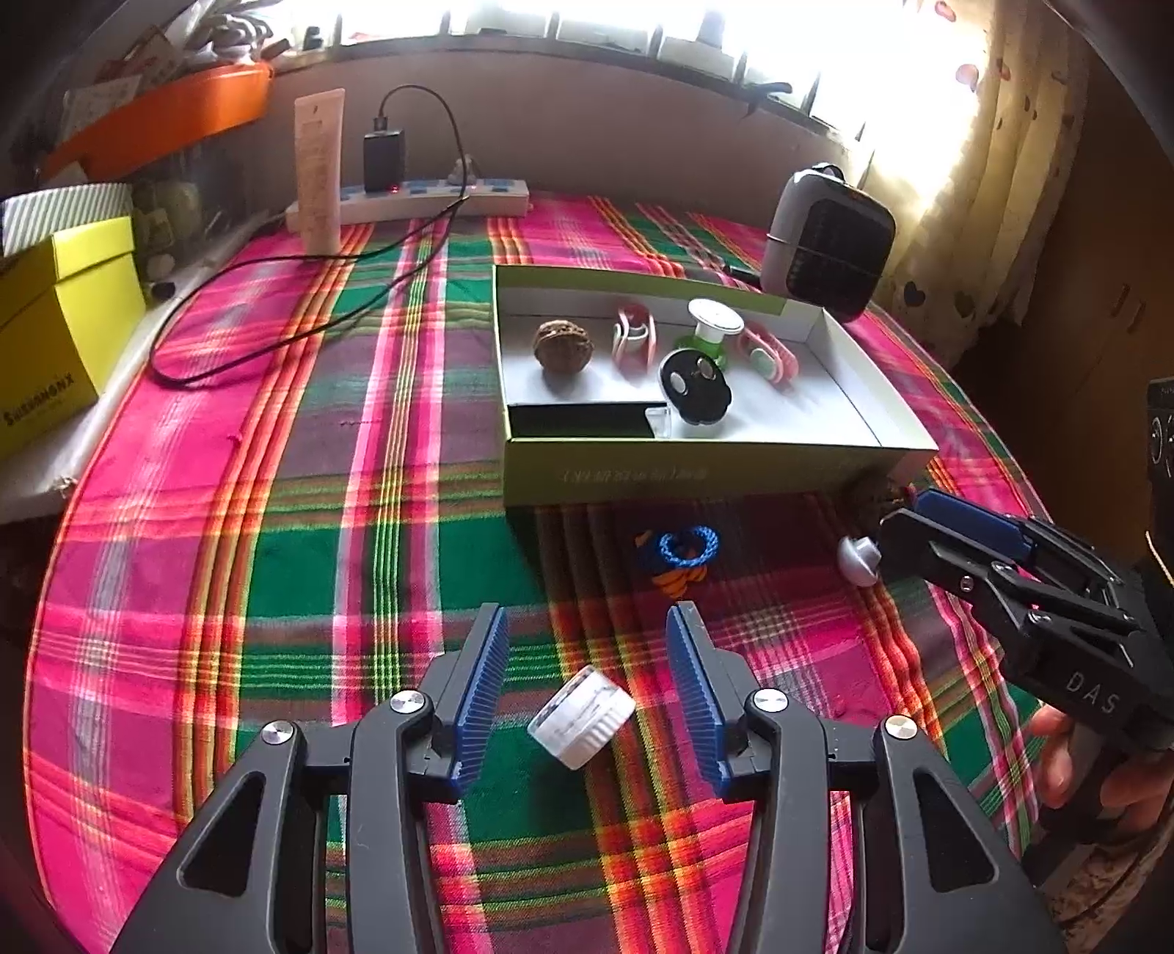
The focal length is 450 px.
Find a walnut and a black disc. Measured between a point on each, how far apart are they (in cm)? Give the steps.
Walnut: at (562, 346), depth: about 21.1 cm
Black disc: at (694, 386), depth: about 21.2 cm
Difference in the image plane: about 6.7 cm
Depth difference = 21.2 - 21.1 = 0.1 cm
Total distance = sqrt(difference in the image plane^2 + depth difference^2) = sqrt(6.7^2 + 0.1^2) = 6.7 cm
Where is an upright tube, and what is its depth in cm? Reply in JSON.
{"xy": [320, 169], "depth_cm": 23.1}
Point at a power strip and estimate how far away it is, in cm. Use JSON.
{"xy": [434, 199], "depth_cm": 35.2}
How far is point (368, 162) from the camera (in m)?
0.318
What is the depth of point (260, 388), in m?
0.191
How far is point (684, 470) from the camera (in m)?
0.173
